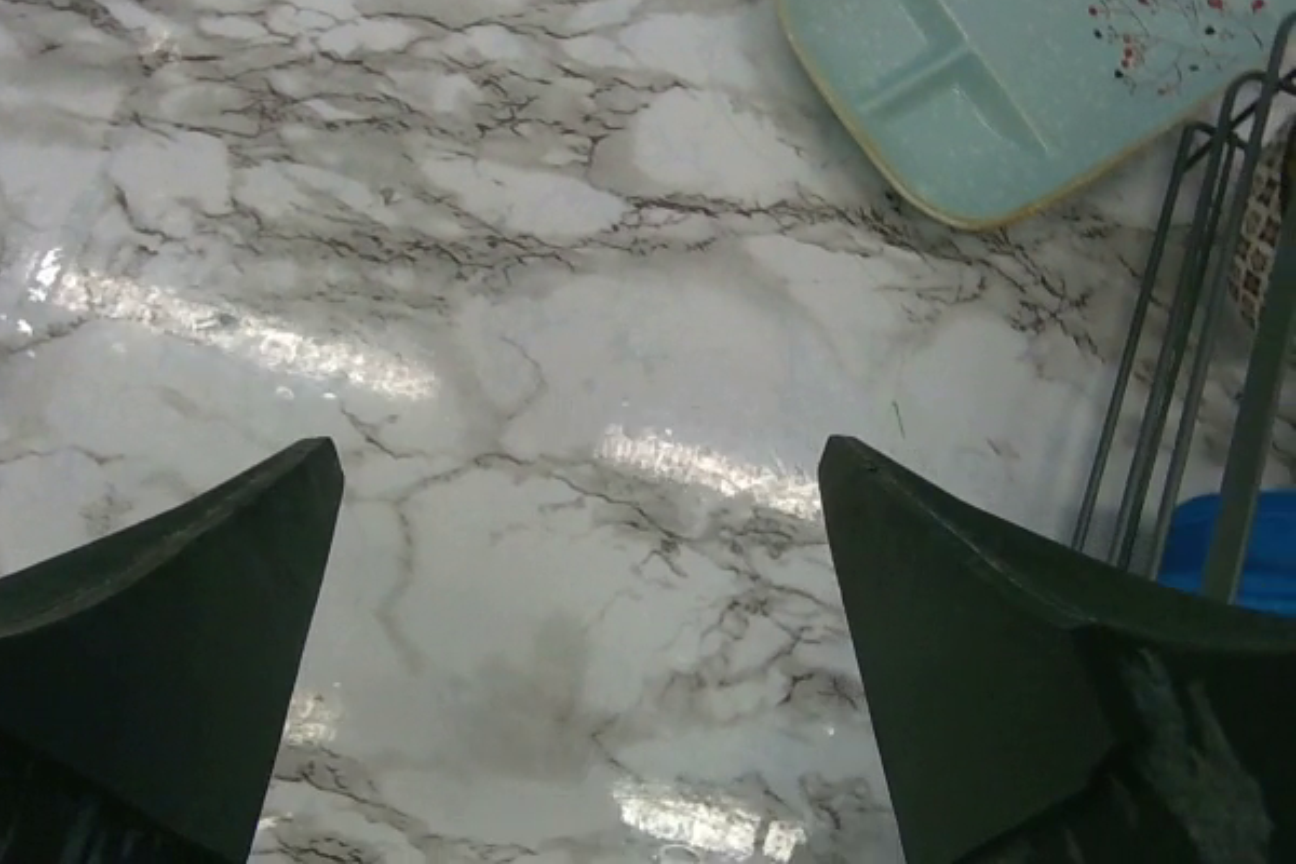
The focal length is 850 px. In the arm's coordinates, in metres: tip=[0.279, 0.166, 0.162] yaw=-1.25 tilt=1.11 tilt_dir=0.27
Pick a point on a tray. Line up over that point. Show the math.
Tray: at (1024, 5)
Where the gripper would land: (553, 506)
Error right in the picture ≈ 0.188 m
Error up in the picture ≈ 0.194 m
Picture right, in the arm's axes = (cos(yaw), sin(yaw)) = (cos(-1.25), sin(-1.25)) = (0.315, -0.949)
Picture up, in the arm's axes = (-sin(yaw), cos(yaw)) = (0.949, 0.315)
Move = error right × picture right + error up × picture up = 0.188 × (0.315, -0.949) + 0.194 × (0.949, 0.315) = (0.243, -0.117) m
Target = tip + move = (0.279, 0.166) + (0.243, -0.117) = (0.522, 0.049) m
Length of the move = √(0.243² + (-0.117)²) = 0.270 m
Lined up before moving (within 0.02 m)? 0.270 ≥ 0.02, so no
